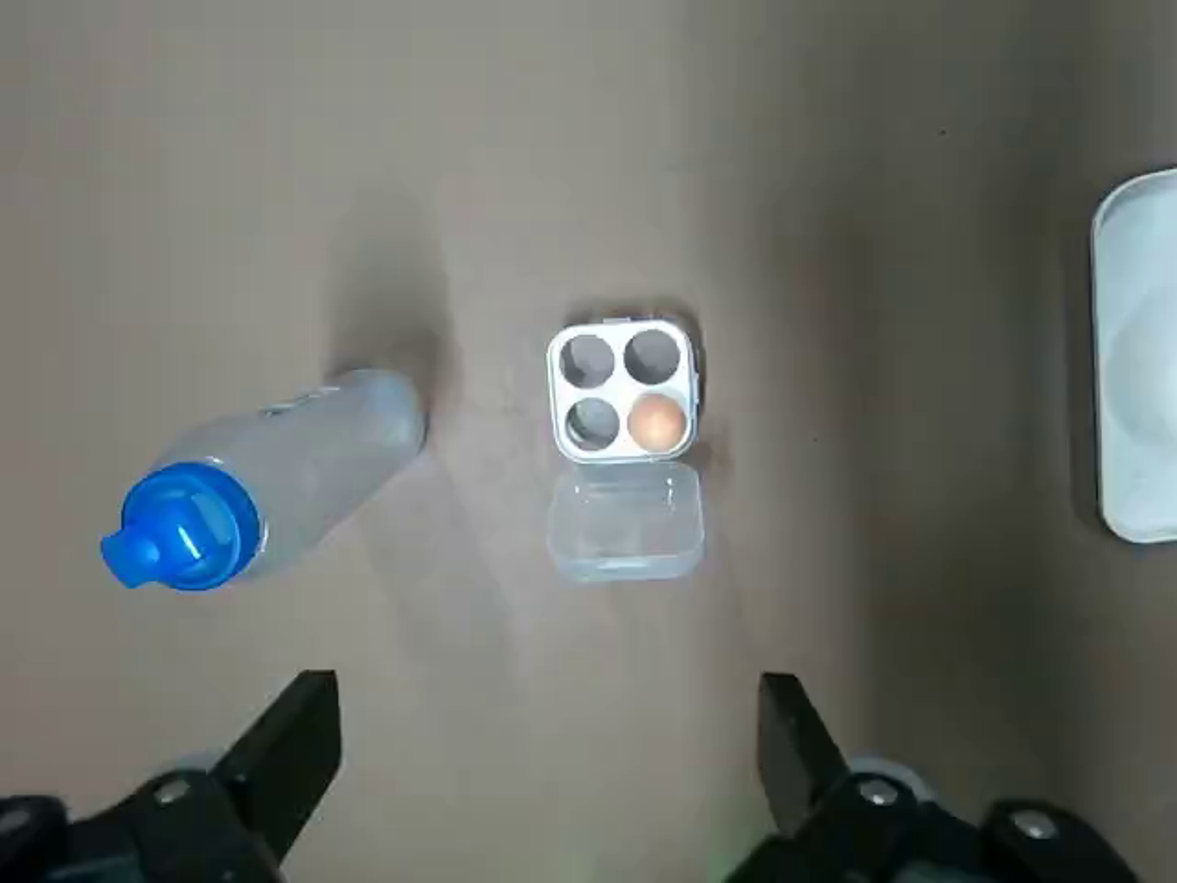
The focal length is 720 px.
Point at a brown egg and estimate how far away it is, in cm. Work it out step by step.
Pixel: (655, 418)
Endpoints: (636, 402), (678, 444)
Size in the image = sqrt((678 - 636)^2 + (444 - 402)^2) = 59 px
True size ≈ 4.2 cm
Distance = focal length * true size / size in the image = 720 * 4.2 / 59 = 51.3 cm
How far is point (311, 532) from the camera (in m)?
0.395
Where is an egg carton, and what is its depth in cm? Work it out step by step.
Pixel: (607, 363)
Endpoints: (551, 396), (698, 385)
Size in the image = sqrt((698 - 551)^2 + (396 - 385)^2) = 147 px
True size ≈ 10.7 cm
Distance = focal length * true size / size in the image = 720 * 10.7 / 147 = 52.4 cm
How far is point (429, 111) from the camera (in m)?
0.511
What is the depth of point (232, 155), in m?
0.529
